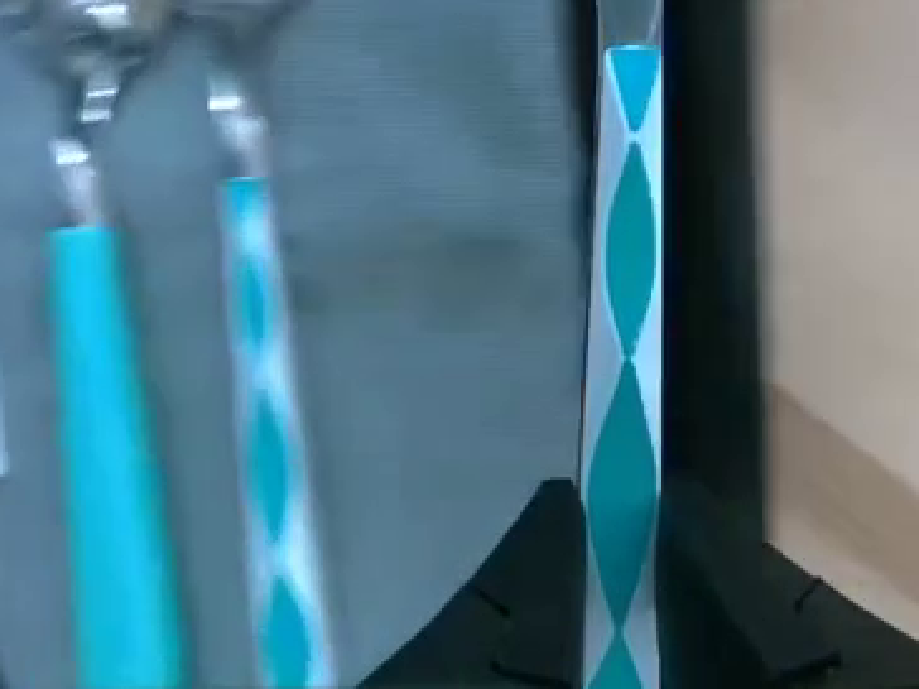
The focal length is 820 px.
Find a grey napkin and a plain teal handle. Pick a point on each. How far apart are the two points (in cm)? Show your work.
Grey napkin: pixel (427, 175), depth: about 15.1 cm
Plain teal handle: pixel (124, 581), depth: about 15.6 cm
Difference in the image plane: about 9.7 cm
Depth difference = 15.6 - 15.1 = 0.5 cm
Straight-line distance = sqrt(difference in the image plane^2 + depth difference^2) = sqrt(9.7^2 + 0.5^2) = 9.7 cm
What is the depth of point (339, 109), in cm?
15.0
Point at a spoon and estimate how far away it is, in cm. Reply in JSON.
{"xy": [87, 26], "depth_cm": 15.0}
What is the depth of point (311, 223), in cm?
15.3
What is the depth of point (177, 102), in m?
0.151
